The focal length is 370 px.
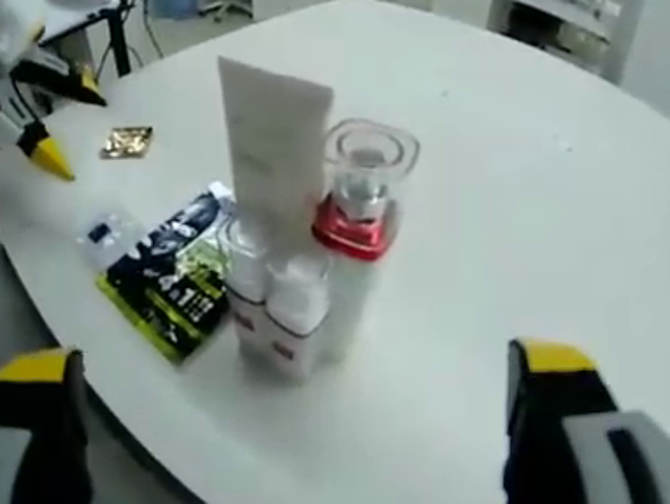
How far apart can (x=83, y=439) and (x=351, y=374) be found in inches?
7.82

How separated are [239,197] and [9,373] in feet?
0.47

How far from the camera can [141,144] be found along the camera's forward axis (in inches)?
15.46

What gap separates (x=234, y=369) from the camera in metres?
0.24

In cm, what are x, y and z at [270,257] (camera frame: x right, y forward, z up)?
(-2.9, 16.6, -0.3)

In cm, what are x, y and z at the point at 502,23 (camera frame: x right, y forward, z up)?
(123.8, 204.0, 151.9)

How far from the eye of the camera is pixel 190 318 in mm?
262

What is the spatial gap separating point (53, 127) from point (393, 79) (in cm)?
55.1

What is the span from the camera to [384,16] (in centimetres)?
82.5

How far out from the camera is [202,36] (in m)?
2.45

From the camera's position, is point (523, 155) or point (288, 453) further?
point (523, 155)

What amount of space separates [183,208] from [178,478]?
9.66 inches

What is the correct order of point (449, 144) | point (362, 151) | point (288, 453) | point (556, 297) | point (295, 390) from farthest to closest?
1. point (449, 144)
2. point (556, 297)
3. point (295, 390)
4. point (288, 453)
5. point (362, 151)

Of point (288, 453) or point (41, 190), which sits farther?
point (41, 190)

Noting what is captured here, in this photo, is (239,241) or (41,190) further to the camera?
(41,190)

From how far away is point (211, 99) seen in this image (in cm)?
47.4

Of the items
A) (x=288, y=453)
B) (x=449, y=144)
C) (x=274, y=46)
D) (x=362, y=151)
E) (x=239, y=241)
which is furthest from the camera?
(x=274, y=46)

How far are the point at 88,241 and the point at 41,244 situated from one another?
58 mm

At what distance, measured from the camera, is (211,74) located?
52.7cm

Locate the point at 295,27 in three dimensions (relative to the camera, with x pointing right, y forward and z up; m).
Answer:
(-0.080, 0.707, 0.494)

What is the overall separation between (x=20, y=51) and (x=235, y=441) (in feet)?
1.17

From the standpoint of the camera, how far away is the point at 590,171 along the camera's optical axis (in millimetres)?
446

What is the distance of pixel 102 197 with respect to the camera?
333mm
